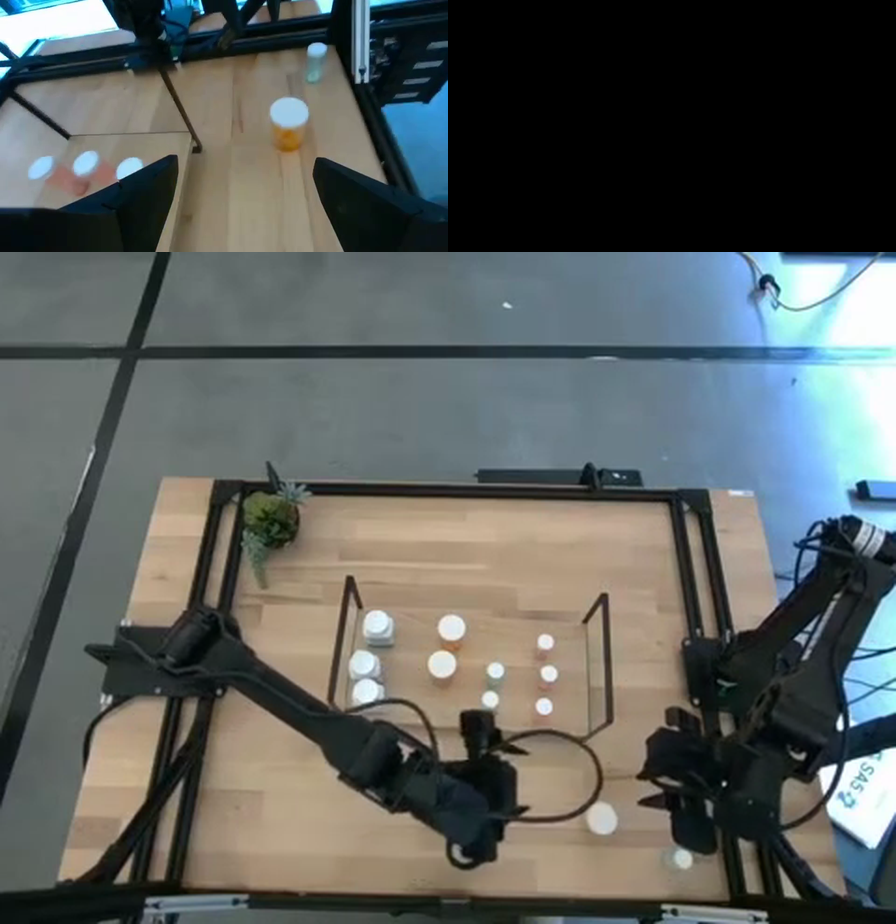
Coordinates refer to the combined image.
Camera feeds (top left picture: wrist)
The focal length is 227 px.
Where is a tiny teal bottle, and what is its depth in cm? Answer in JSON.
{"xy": [315, 59], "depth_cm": 33.8}
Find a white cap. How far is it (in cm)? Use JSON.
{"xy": [288, 123], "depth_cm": 26.5}
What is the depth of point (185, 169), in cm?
27.9
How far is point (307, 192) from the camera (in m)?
0.28
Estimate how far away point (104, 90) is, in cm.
46.9
